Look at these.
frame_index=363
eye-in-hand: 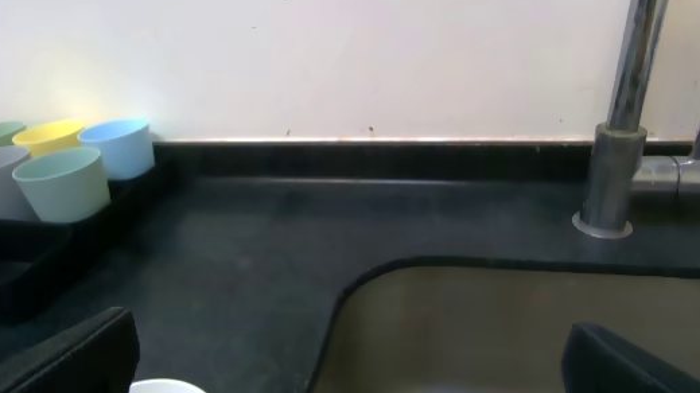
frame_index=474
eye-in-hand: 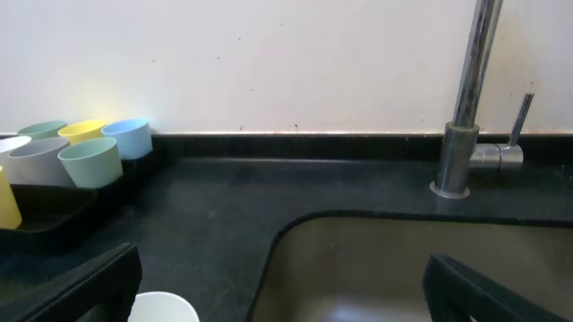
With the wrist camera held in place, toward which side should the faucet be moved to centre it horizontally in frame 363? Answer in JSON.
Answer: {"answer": "left"}
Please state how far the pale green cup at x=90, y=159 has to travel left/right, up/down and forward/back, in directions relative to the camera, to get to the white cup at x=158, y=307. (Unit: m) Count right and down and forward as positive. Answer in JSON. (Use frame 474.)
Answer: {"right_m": 0.181, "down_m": 0.098, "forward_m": -0.207}
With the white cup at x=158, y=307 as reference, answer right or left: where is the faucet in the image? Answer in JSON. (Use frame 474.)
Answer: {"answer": "right"}
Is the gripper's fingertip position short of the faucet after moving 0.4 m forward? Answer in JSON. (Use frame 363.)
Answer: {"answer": false}
